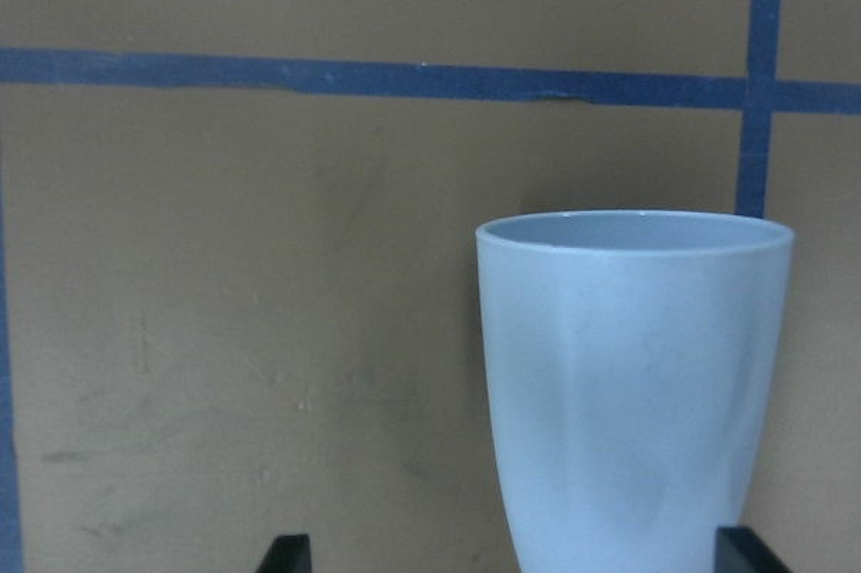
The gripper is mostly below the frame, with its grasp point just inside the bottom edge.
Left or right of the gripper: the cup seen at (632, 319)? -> Right.
